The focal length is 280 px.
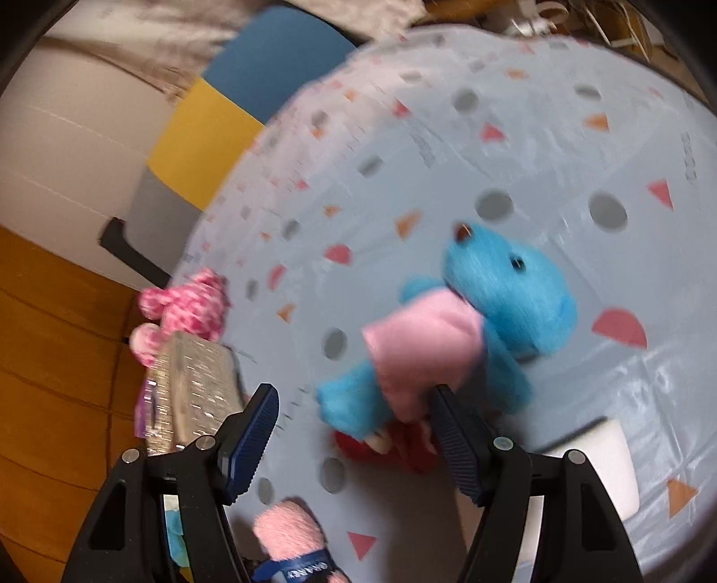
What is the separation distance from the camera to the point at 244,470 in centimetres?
6.9

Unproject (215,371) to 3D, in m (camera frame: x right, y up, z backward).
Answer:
(-0.162, -0.069, -0.292)

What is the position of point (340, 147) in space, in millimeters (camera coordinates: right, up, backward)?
(-16, 233, -336)

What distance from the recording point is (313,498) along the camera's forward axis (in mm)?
195

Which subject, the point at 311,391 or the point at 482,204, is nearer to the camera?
the point at 482,204

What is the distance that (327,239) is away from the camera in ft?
0.979

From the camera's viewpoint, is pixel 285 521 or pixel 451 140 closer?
pixel 285 521

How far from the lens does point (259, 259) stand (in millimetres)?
396

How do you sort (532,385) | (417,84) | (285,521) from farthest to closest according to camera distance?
(417,84)
(285,521)
(532,385)

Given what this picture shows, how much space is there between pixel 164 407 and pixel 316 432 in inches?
6.18

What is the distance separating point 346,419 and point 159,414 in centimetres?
22.4

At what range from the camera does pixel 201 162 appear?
0.702 meters

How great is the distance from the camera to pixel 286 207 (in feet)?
1.284

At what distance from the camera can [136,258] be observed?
976mm

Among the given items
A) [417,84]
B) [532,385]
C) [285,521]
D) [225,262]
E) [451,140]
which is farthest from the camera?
[225,262]

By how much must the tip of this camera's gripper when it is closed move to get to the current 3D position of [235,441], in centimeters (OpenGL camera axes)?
(-3.7, -0.2, 5.7)

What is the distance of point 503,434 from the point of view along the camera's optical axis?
0.129m

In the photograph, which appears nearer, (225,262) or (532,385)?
(532,385)

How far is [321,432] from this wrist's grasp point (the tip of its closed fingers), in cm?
11.3

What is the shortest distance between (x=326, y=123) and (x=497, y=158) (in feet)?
0.931

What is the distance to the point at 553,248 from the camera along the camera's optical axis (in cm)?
14.1

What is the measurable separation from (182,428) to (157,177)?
94.7cm

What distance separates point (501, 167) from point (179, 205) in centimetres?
100.0

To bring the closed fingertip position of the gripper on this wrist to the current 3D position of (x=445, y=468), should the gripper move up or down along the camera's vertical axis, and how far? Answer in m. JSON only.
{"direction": "down", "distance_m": 0.058}

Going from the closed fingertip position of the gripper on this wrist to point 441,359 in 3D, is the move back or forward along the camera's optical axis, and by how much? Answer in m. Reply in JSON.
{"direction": "back", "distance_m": 0.026}

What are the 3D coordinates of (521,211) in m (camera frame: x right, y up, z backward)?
(0.123, 0.074, -0.162)

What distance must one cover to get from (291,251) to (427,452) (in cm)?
28.2
